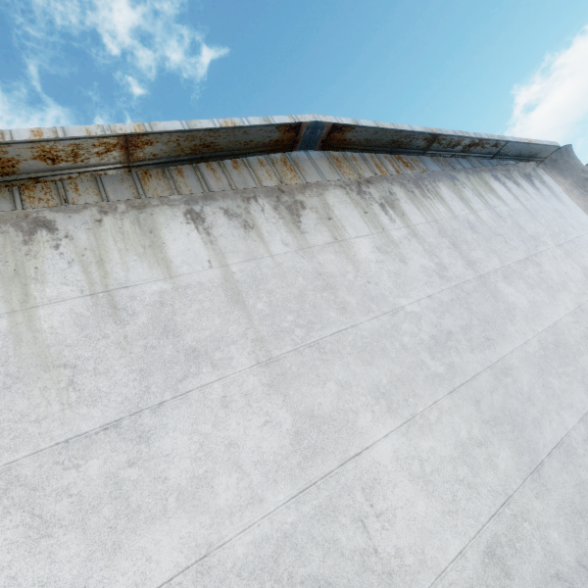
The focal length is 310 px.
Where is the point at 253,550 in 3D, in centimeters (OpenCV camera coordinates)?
(-36, 228, 276)

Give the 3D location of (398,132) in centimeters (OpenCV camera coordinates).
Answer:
(217, -335, 658)

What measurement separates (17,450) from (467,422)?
4.91m

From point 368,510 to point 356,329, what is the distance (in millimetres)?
2077

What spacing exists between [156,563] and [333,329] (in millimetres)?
2923

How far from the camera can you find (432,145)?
7.34 m

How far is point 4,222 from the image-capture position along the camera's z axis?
3.50 metres

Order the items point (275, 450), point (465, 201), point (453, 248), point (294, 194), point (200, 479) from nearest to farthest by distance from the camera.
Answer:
point (200, 479) < point (275, 450) < point (294, 194) < point (453, 248) < point (465, 201)

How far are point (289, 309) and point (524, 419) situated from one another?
12.4 ft

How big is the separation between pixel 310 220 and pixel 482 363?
3.50m

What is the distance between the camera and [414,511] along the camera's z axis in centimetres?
337

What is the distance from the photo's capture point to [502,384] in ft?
15.5

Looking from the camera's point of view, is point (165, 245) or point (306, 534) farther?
point (165, 245)

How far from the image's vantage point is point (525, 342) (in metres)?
5.38

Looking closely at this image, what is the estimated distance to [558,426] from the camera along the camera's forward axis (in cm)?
466

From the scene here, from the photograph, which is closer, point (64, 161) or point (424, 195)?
point (64, 161)

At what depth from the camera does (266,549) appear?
2.79 m

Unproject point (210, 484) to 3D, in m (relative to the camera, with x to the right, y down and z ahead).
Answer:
(-0.78, 1.78, 2.90)

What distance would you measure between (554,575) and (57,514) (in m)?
5.17

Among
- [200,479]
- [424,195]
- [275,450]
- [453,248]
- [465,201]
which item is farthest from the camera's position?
[465,201]

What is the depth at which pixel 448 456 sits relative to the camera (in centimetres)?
383

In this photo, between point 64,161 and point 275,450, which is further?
point 64,161

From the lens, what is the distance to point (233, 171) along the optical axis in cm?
512
